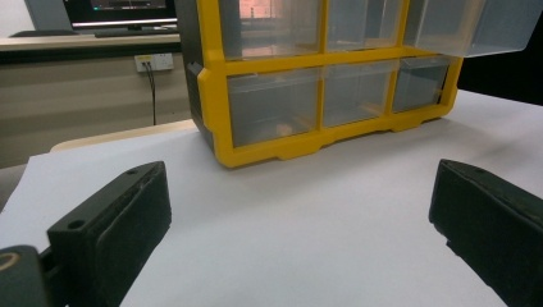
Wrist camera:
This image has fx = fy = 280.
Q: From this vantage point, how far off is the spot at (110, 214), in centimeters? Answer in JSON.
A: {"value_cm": 6.4}
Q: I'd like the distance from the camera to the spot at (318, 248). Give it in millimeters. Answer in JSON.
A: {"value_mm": 219}
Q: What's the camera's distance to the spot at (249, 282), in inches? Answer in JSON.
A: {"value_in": 7.6}
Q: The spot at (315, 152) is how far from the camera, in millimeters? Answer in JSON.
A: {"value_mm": 360}
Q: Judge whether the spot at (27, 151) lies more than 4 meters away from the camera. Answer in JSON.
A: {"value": false}
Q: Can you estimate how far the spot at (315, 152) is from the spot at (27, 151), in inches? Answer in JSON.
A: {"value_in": 68.7}
